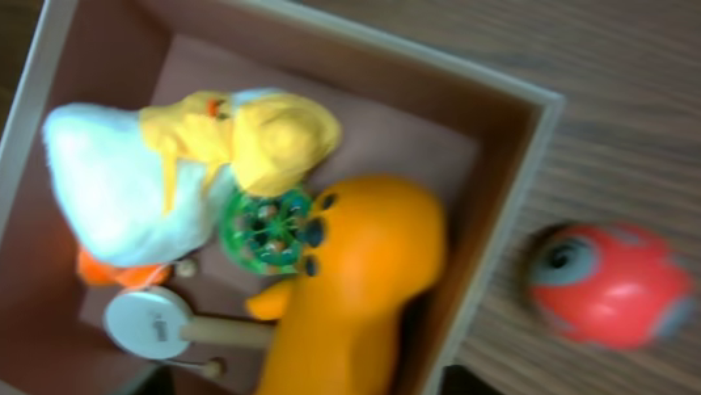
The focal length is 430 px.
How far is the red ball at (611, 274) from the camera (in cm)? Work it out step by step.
Real span ≈ 5.3 cm
Edges: (611, 225), (611, 347)
Span in the image = 347 - 225 = 122 px
Distance = focal length · real span / span in the image = 430 · 5.3 / 122 = 18.7 cm
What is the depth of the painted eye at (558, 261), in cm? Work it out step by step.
Real span ≈ 2.8 cm
Edges: (535, 261), (599, 261)
Span in the image = 599 - 535 = 64 px
Distance = focal length · real span / span in the image = 430 · 2.8 / 64 = 18.8 cm
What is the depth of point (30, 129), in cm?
17.3
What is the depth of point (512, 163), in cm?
15.0
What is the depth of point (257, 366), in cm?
25.1
